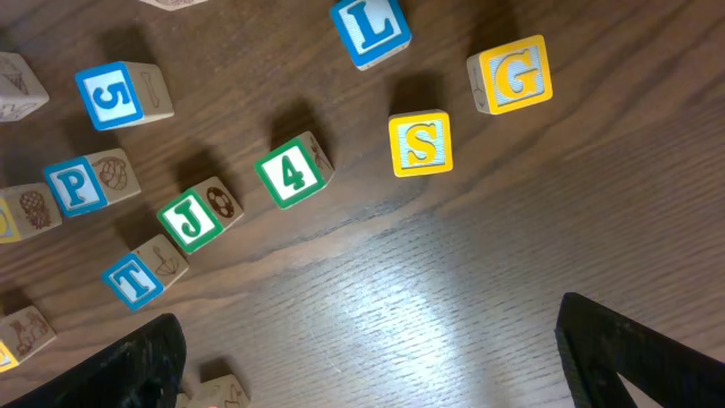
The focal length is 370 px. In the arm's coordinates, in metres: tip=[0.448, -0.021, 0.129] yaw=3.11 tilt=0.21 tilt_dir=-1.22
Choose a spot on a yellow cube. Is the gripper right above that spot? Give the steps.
Yellow cube: pixel (510, 73)
Spot straight below the gripper: (377, 206)
Error right in the picture ≈ 0.063 m
Error up in the picture ≈ 0.075 m
Picture right, in the arm's axes = (cos(yaw), sin(yaw)) = (cos(3.11), sin(3.11)) = (-1.000, 0.032)
Picture up, in the arm's axes = (-sin(yaw), cos(yaw)) = (-0.032, -1.000)
Move = error right · picture right + error up · picture up = 0.063 · (-1.000, 0.032) + 0.075 · (-0.032, -1.000) = (-0.065, -0.073) m
New position = tip + move = (0.448, -0.021) + (-0.065, -0.073) = (0.383, -0.094) m
Distance to move = √((-0.065)² + (-0.073)²) = 0.098 m
Lined up (within 0.02 m)? 0.098 ≥ 0.02, so no
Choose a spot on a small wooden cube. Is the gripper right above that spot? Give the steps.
Small wooden cube: pixel (121, 86)
Spot straight below the gripper: (377, 206)
Error right in the picture ≈ -0.132 m
Error up in the picture ≈ 0.070 m
Picture right, in the arm's axes = (cos(yaw), sin(yaw)) = (cos(3.11), sin(3.11)) = (-1.000, 0.032)
Picture up, in the arm's axes = (-sin(yaw), cos(yaw)) = (-0.032, -1.000)
Move = error right · picture right + error up · picture up = -0.132 · (-1.000, 0.032) + 0.070 · (-0.032, -1.000) = (0.130, -0.074) m
New position = tip + move = (0.448, -0.021) + (0.130, -0.074) = (0.578, -0.095) m
Distance to move = √(0.130² + (-0.074)²) = 0.150 m
Lined up (within 0.02 m)? 0.150 ≥ 0.02, so no
